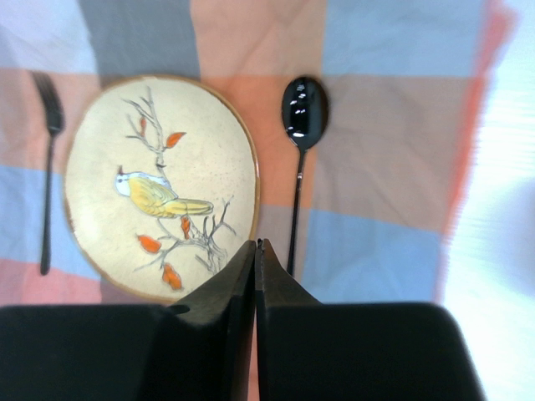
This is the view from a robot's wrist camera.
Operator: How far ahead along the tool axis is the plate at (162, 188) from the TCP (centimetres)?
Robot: 12.4 cm from the fingertips.
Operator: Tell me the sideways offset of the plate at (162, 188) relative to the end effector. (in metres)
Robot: I'd say 0.092 m left.
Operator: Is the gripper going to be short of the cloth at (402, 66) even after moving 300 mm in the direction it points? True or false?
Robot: false
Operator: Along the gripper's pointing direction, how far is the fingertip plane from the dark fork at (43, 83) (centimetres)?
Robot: About 21.5 cm.
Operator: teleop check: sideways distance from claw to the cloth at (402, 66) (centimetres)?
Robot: From here, 9.9 cm right.
